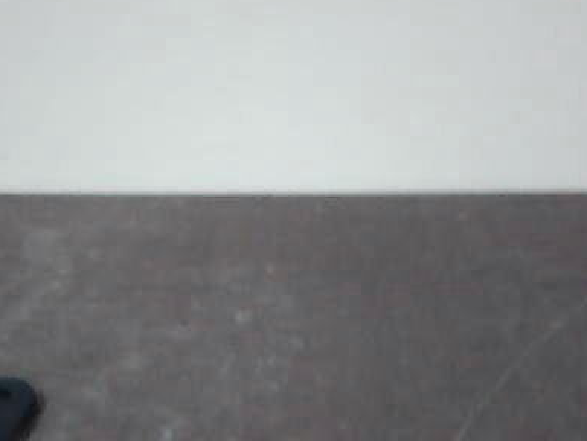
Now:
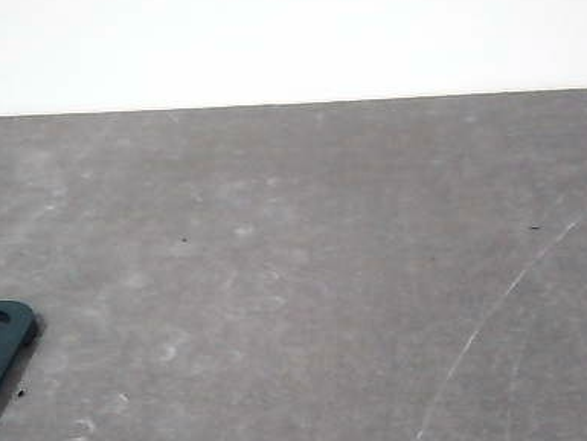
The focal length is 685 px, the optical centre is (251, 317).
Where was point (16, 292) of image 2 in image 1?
[17, 369]
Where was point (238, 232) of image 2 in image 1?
[237, 318]
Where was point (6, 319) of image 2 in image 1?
[7, 397]
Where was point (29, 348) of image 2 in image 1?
[28, 427]
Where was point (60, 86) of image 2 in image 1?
[71, 168]
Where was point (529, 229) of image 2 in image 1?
[517, 328]
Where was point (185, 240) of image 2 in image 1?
[185, 323]
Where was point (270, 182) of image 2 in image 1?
[269, 269]
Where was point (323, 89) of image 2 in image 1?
[322, 182]
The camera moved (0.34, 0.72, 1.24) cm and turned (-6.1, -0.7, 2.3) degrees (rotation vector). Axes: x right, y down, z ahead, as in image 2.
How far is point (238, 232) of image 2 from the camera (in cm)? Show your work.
In image 1: (237, 318)
Lens distortion: small
With the camera's turn undone = (237, 318) rotated by (6.1, 0.7, -2.3) degrees = (244, 245)
Disparity in y = 245 − 232 = 13 px
Pixels from centre = 245 − 317 = -72 px
Depth = (focal length × move down − pixels from centre × move ahead) / disparity = (685 × 0.72 − (-72) × 1.24) / 13 = (493.2 − (-89.28)) / 13 = 582.48 / 13 = 44.8 cm
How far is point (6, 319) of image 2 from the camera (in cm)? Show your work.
In image 1: (7, 397)
Lens distortion: small
With the camera's turn undone = (7, 397) rotated by (6.1, 0.7, -2.3) degrees = (20, 333)
Disparity in x = 20 − 6 = 14 px
Pixels from centre = 20 − 251 = -231 px
Depth = (focal length × move right − pixels from centre × move ahead) / disparity = (685 × 0.34 − (-231) × 1.24) / 14 = (232.9 − (-286.44)) / 14 = 519.34 / 14 = 37.1 cm
